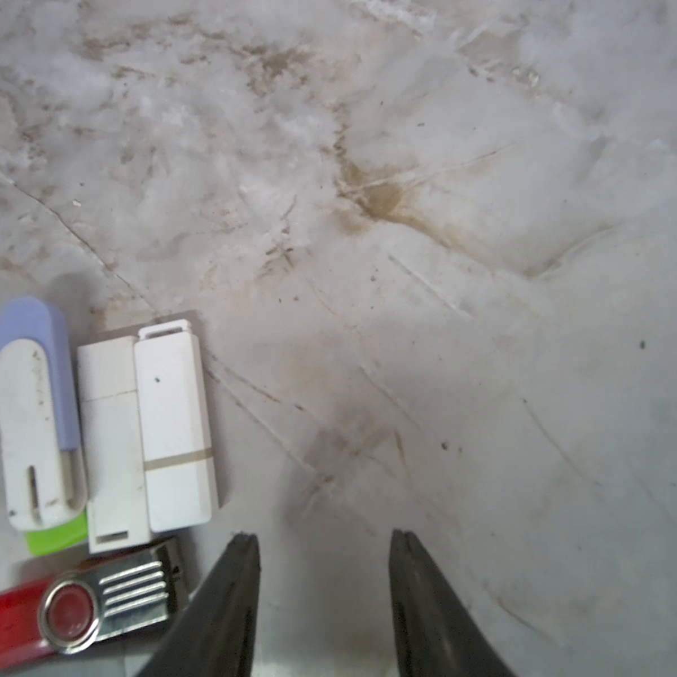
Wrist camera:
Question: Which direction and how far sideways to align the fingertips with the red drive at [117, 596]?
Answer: Left: 2.2 in

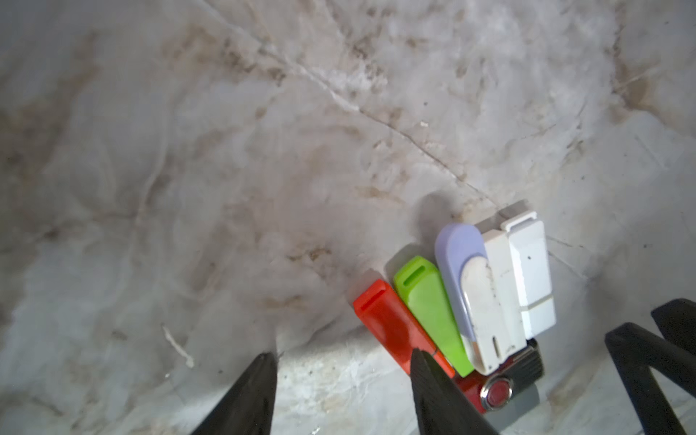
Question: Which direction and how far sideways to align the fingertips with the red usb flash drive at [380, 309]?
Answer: Right: 0.5 in

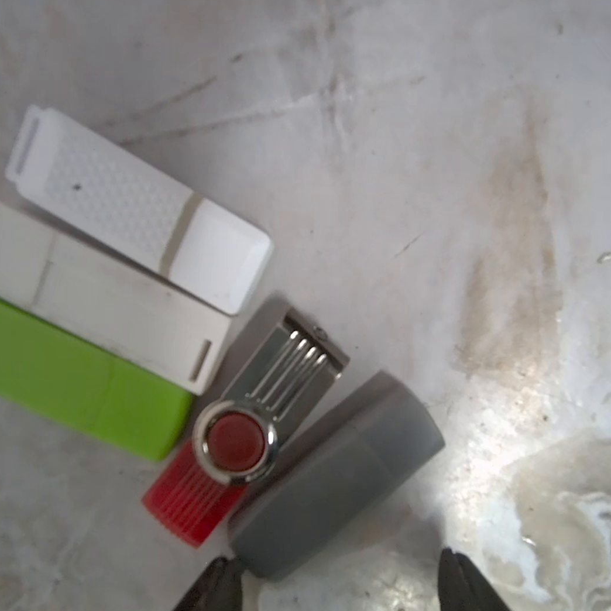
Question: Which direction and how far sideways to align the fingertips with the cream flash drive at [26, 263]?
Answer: Left: 2.4 in

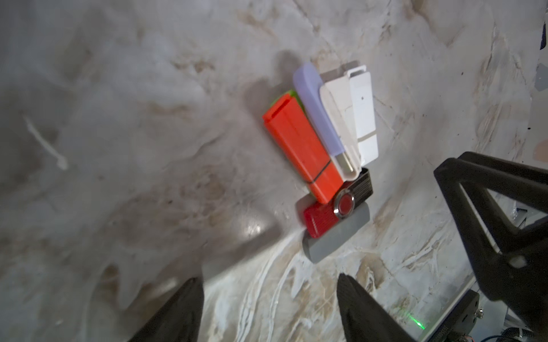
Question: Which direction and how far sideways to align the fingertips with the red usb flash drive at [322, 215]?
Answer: Right: 1.2 in

